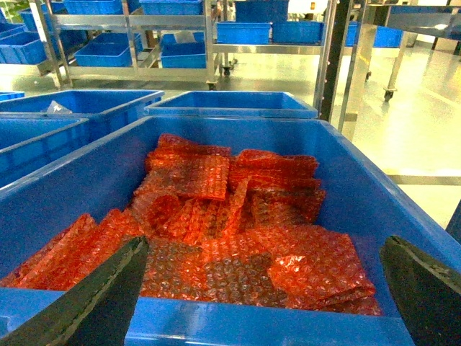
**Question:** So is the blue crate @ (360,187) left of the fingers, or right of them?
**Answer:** right

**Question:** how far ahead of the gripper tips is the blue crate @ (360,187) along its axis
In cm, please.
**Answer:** 18.8 cm

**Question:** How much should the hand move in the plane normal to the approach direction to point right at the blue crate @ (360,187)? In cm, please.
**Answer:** right by 12.3 cm, down by 9.2 cm

